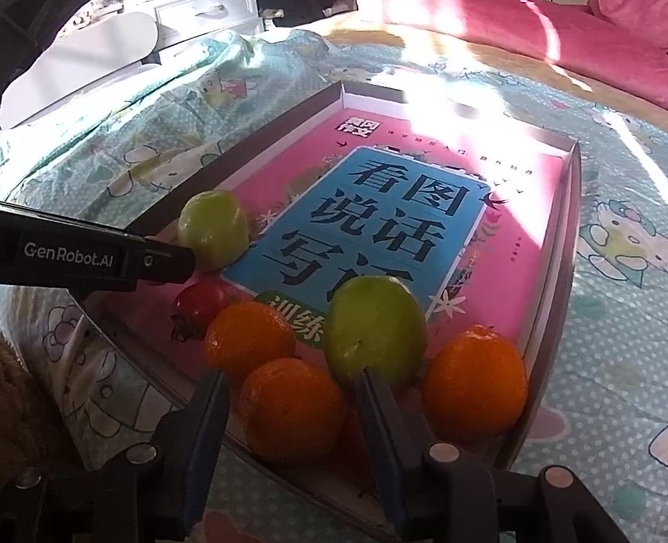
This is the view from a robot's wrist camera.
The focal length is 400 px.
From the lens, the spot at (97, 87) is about 940 millimetres away.
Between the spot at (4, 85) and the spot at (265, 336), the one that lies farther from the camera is the spot at (265, 336).
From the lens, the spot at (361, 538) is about 127 millimetres away.
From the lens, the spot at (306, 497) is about 106 millimetres away.
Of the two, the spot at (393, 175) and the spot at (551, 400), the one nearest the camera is the spot at (551, 400).
